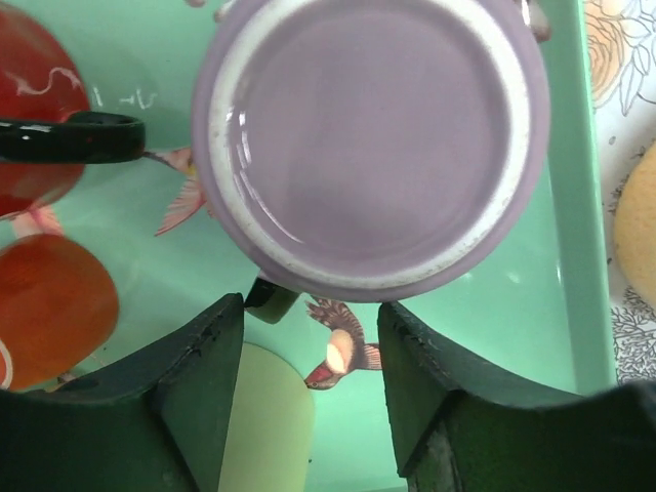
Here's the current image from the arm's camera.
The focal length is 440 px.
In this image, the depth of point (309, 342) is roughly 0.213 m.
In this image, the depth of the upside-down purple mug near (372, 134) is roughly 0.097 m.
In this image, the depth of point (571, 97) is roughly 0.162 m.
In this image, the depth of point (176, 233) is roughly 0.199 m.
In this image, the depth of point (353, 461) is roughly 0.236 m.
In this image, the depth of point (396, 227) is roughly 0.103 m.
